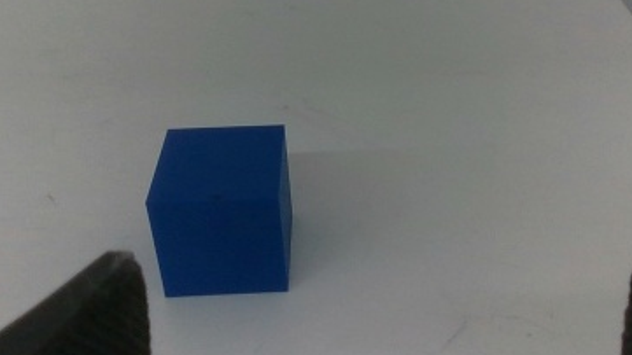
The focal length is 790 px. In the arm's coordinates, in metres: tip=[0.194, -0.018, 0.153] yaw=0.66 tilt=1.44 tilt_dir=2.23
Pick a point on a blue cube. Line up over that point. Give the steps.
Blue cube: at (217, 214)
Where the gripper would land: below the picture
Offset right in the picture ~ -0.057 m
Offset up in the picture ~ 0.153 m
Picture right, in the arm's axes = (cos(yaw), sin(yaw)) = (cos(0.66), sin(0.66)) = (0.790, 0.613)
Picture up, in the arm's axes = (-sin(yaw), cos(yaw)) = (-0.613, 0.790)
Move = offset right * picture right + offset up * picture up = -0.057 * (0.790, 0.613) + 0.153 * (-0.613, 0.790) = (-0.139, 0.086) m
New position = tip + move = (0.194, -0.018) + (-0.139, 0.086) = (0.055, 0.068) m
Distance to move = sqrt((-0.139)**2 + 0.086**2) = 0.163 m
Lined up to begin with (within 0.02 m)? 0.163 >= 0.02, so no
